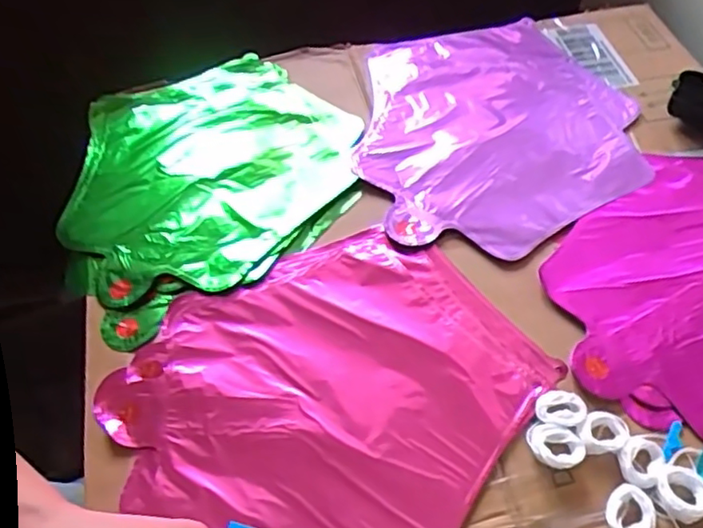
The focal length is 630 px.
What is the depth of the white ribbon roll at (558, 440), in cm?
37.9
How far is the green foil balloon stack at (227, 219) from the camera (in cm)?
53.2
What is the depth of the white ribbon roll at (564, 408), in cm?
39.4
